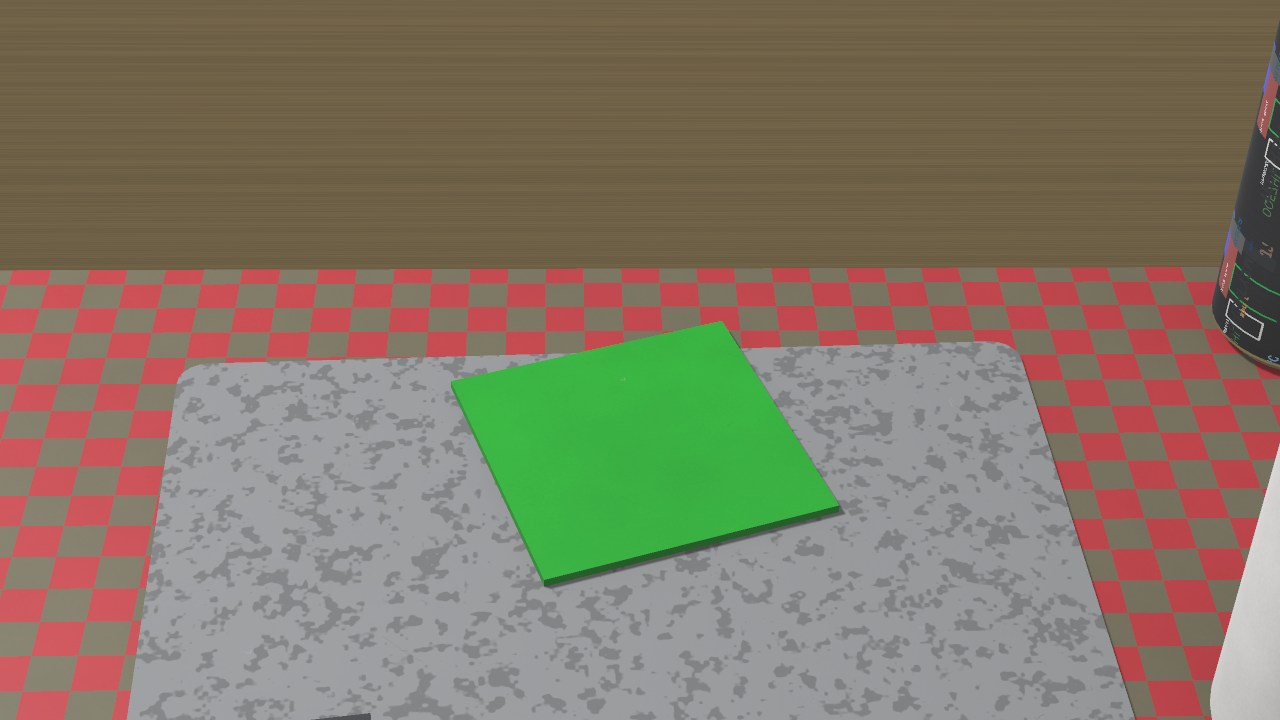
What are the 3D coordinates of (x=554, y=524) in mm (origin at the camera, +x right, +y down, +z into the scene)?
(-24, 46, 608)

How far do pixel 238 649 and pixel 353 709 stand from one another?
0.126 ft

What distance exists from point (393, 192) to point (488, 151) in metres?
0.056

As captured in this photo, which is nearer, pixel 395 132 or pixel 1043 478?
pixel 1043 478

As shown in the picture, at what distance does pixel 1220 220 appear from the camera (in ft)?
3.772

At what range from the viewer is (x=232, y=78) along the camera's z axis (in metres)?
1.075

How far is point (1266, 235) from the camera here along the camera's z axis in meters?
0.646

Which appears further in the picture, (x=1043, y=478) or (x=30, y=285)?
(x=30, y=285)

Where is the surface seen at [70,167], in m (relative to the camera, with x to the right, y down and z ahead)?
(-0.292, -0.099, 1.106)

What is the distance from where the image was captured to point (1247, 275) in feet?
2.162

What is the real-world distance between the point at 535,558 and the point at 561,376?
0.256 feet

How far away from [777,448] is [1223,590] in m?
0.132

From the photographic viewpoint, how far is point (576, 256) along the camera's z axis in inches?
45.38

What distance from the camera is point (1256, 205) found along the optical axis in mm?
646

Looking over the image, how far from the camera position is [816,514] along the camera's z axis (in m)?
0.615

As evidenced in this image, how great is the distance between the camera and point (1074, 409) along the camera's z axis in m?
0.656
